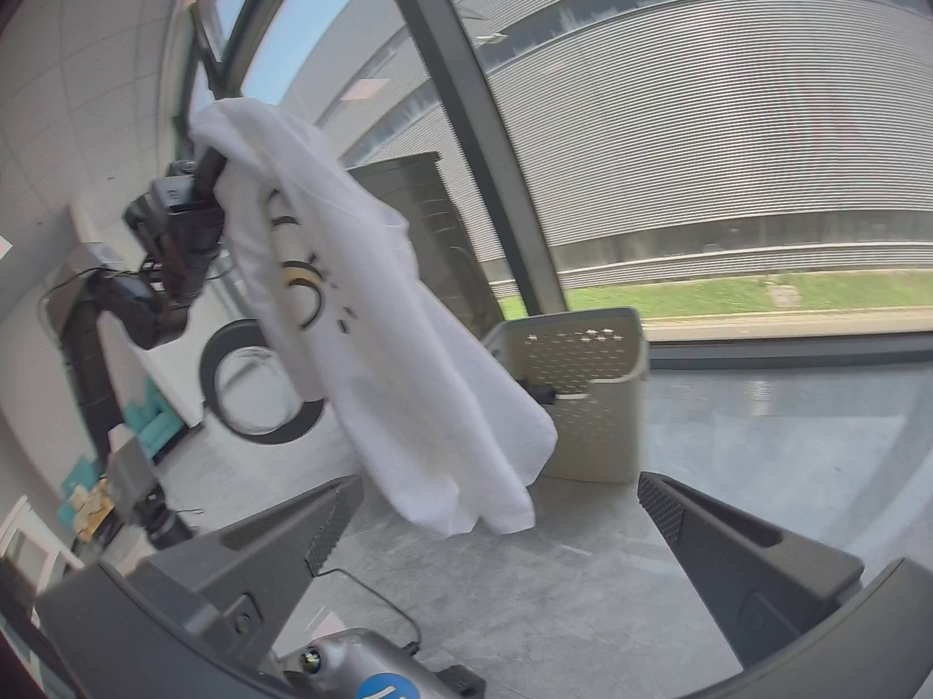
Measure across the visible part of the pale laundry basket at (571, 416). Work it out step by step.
Real size: about 41.9 cm
Edges: (562, 313), (578, 480)
Apparent size = sqrt((578 - 562)^2 + (480 - 313)^2) = 168 px
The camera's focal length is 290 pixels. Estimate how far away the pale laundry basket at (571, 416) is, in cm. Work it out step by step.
Distance = focal length * real size / apparent size = 290 * 41.9 / 168 = 72.3 cm
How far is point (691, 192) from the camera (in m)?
0.611
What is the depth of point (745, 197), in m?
0.550
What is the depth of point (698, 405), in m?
0.710
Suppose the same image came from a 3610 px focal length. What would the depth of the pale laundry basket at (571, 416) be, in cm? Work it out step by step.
Distance = focal length * real size / apparent size = 3610 * 41.9 / 168 = 900.4 cm
